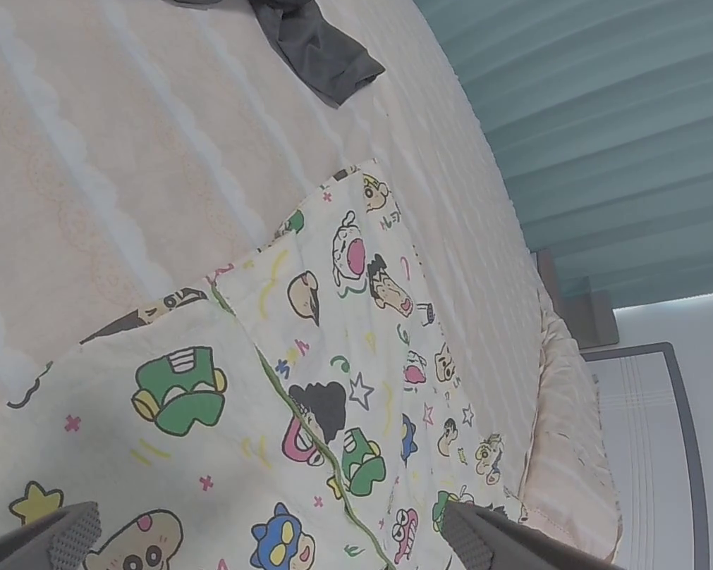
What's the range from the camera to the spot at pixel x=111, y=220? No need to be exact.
6 in
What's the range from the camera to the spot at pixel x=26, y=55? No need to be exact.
5 in
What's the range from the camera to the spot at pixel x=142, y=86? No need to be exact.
7 in
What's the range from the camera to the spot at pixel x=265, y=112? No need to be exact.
10 in
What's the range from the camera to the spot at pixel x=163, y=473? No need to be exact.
5 in
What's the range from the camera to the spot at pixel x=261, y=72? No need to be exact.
11 in
